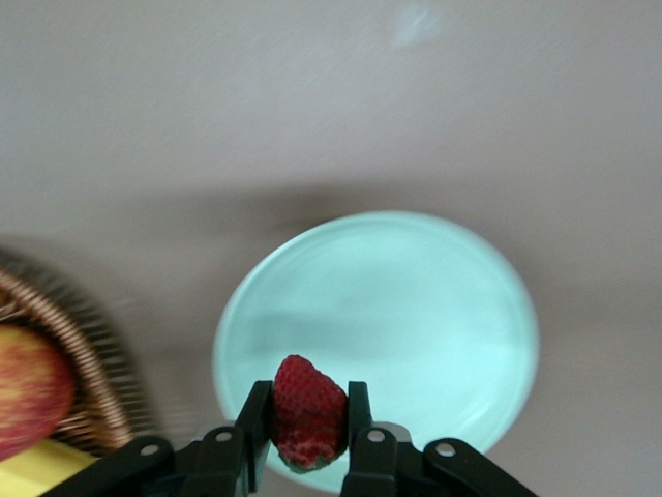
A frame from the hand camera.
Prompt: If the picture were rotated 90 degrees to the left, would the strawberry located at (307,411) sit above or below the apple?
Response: above

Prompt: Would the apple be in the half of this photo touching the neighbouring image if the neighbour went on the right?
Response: no

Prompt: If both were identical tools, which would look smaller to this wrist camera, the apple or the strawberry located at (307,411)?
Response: the apple

